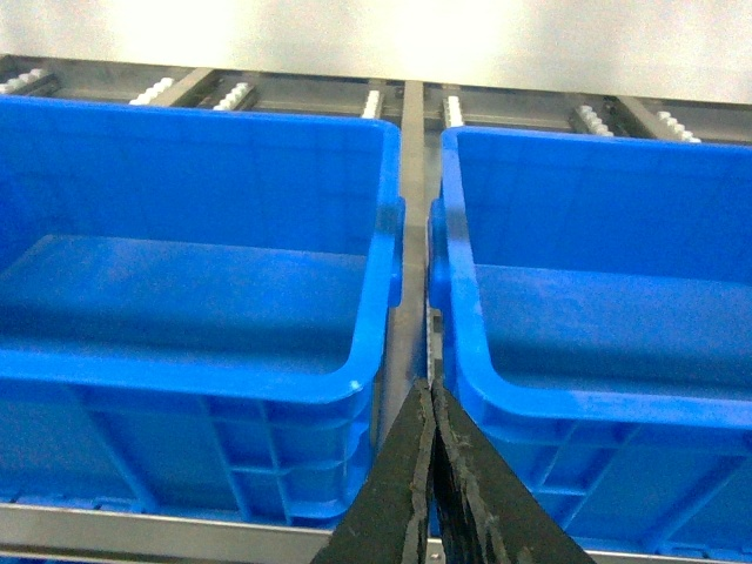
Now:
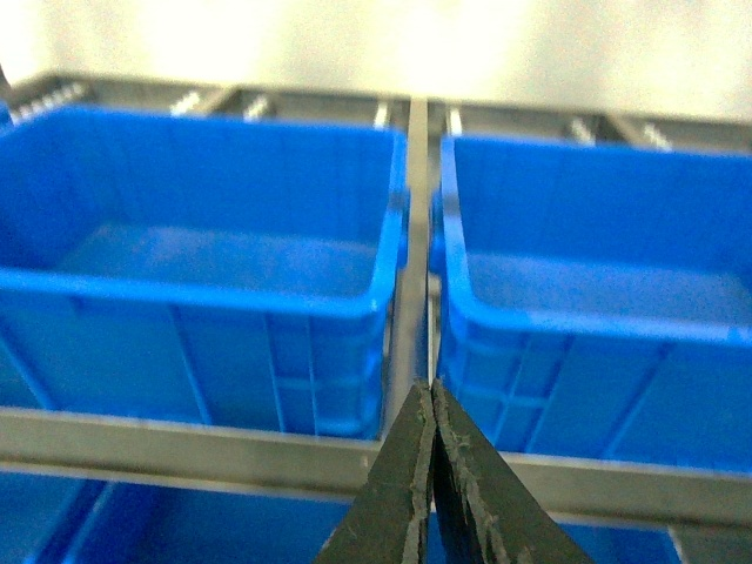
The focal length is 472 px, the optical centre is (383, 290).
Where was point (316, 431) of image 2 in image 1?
[287, 515]
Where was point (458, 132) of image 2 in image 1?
[459, 122]
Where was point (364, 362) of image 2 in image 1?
[345, 442]
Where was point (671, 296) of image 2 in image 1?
[708, 314]
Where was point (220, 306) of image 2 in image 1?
[138, 386]
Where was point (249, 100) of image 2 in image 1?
[227, 83]
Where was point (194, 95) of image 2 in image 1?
[166, 79]
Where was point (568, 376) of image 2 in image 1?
[617, 465]
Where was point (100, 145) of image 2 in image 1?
[32, 141]
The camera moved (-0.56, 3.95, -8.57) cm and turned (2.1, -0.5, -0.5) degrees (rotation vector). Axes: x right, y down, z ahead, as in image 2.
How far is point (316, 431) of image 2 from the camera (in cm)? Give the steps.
Match in image 1: (287, 515)
Lens distortion: small
Corrected for the turn = (287, 515) rotated by (-2.1, 0.5, 0.5) degrees = (287, 535)
Disparity in y = 535 - 431 = 104 px
Pixels from centre = 535 - 290 = 245 px
Depth = (focal length * move down - pixels from centre * move ahead) / disparity = (472 * 3.95 - 245 * (-8.57)) / 104 = (1864.4 - (-2099.65)) / 104 = 3964.05 / 104 = 38.1 cm
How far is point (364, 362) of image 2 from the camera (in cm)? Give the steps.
Match in image 1: (345, 442)
Lens distortion: small
Corrected for the turn = (345, 442) rotated by (-2.1, 0.5, 0.5) degrees = (347, 461)
Disparity in y = 461 - 362 = 99 px
Pixels from centre = 461 - 290 = 171 px
Depth = (focal length * move down - pixels from centre * move ahead) / disparity = (472 * 3.95 - 171 * (-8.57)) / 99 = (1864.4 - (-1465.47)) / 99 = 3329.87 / 99 = 33.6 cm
